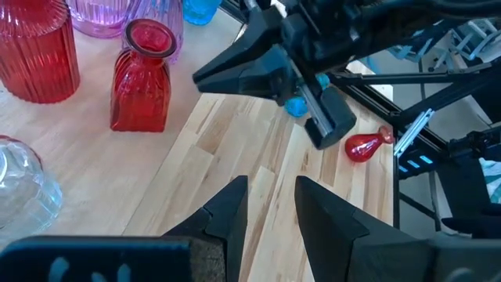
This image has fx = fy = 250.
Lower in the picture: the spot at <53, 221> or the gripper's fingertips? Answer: the spot at <53, 221>
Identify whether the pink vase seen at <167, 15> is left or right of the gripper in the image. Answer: left
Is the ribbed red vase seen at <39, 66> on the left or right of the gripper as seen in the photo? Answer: left
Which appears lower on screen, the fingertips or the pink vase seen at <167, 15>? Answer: the fingertips
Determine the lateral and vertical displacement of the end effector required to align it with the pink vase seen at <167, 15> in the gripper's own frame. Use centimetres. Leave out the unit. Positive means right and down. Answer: [-9.9, -9.1]
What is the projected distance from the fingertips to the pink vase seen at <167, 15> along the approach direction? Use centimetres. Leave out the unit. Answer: 19.6
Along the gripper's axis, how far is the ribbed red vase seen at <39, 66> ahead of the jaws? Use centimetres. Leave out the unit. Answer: 11.2
